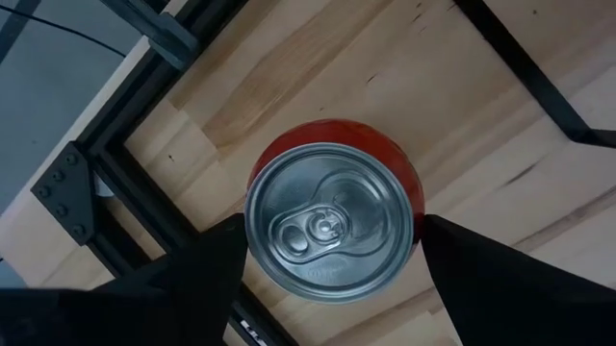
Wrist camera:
What's the move from fingertips to the can, per gripper axis? Roughly is fine.
Left: 3 mm, up: 17 mm, back: 12 mm.
How far are the gripper fingertips from the black frame rail at (97,155)?
A: 209 mm B: 1388 mm C: 739 mm D: 393 mm
A: 209 mm
